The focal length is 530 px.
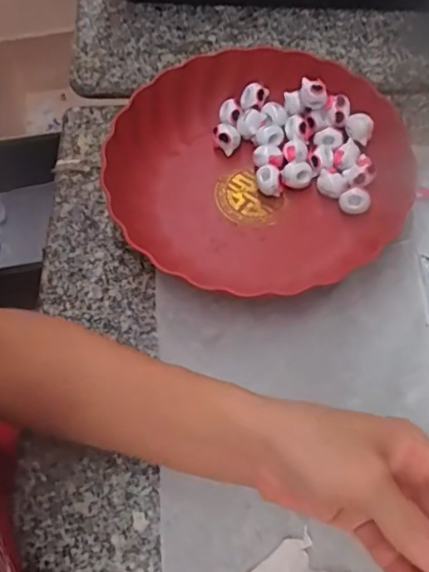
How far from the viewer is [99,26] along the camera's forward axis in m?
0.596

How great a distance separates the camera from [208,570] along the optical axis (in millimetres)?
334

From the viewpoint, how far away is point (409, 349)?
39.5 centimetres

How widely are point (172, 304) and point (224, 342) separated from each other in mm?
53

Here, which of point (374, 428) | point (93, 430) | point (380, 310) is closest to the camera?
point (374, 428)

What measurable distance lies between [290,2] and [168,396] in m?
0.472

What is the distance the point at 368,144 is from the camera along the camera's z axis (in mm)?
476

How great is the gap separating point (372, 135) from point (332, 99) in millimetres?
47

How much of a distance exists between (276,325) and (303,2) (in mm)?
369

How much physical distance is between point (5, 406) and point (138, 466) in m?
0.099

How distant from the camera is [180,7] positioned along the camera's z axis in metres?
0.595

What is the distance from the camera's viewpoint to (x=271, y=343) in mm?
412

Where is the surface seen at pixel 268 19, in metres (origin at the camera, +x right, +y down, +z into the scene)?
(0.058, -0.272, 0.581)

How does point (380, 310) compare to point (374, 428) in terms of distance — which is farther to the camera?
point (380, 310)

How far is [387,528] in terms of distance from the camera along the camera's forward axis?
0.232 m

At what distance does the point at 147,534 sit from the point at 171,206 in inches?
10.41

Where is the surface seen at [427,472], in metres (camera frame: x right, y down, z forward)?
(0.107, 0.094, 0.254)

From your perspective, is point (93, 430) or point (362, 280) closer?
point (93, 430)

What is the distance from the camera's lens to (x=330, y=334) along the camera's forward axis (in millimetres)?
410

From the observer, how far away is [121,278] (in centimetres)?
44.8

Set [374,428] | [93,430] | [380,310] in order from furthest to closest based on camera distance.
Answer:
[380,310] > [93,430] > [374,428]

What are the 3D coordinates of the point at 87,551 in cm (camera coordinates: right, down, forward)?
(-8.4, 17.9, 34.7)
